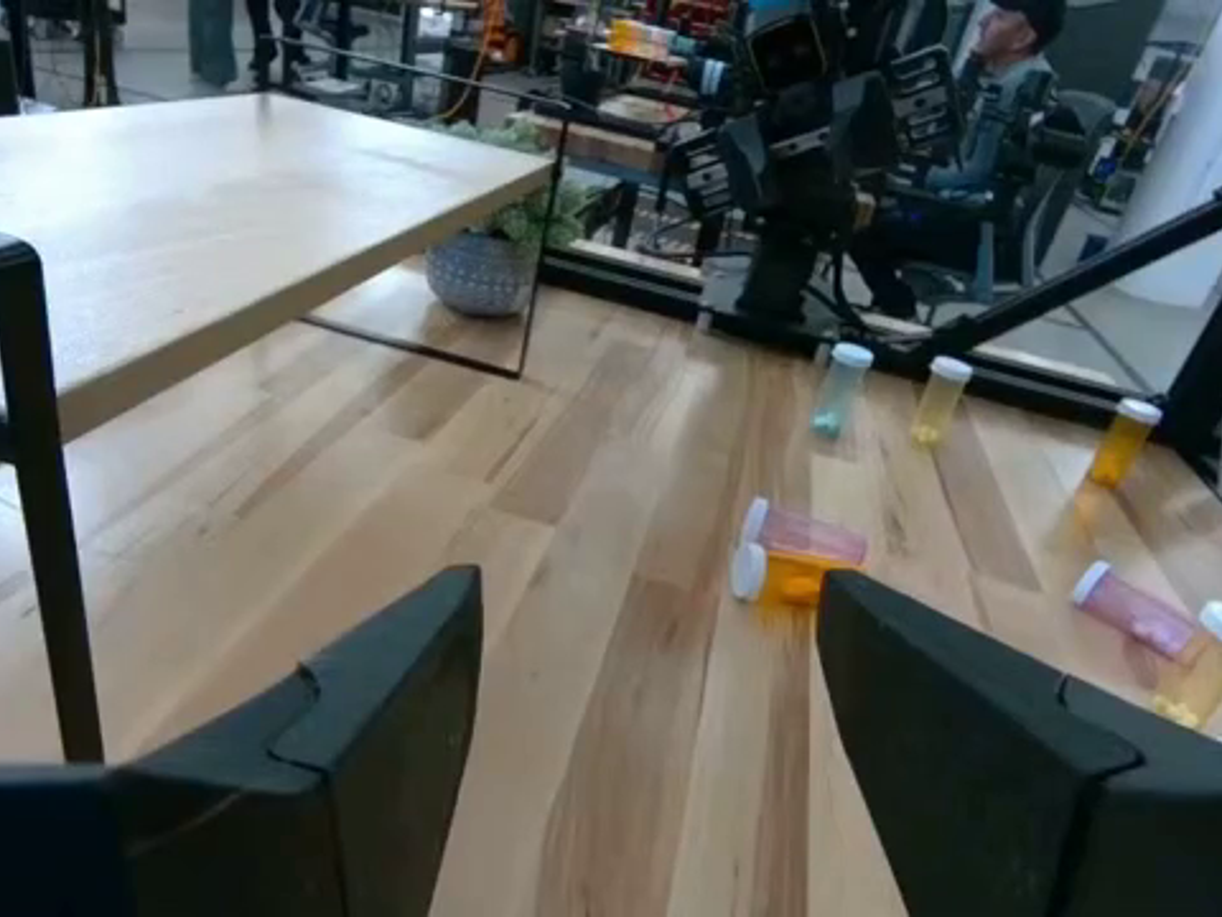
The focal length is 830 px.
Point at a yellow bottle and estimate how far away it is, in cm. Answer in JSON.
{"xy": [1136, 419], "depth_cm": 57.9}
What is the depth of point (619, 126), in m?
1.722
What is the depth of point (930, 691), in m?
0.079
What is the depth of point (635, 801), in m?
0.294
